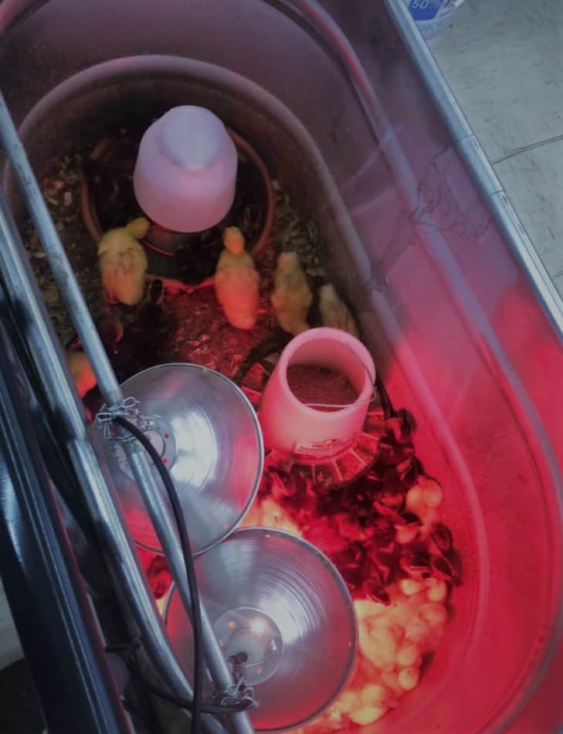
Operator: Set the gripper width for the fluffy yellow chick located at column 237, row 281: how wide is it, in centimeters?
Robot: Approximately 5.8 cm.
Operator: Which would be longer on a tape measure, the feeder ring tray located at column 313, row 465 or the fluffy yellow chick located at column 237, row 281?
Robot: The feeder ring tray, in real size.
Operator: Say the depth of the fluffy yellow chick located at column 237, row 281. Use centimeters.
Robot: The camera is 117.3 cm from the fluffy yellow chick located at column 237, row 281.
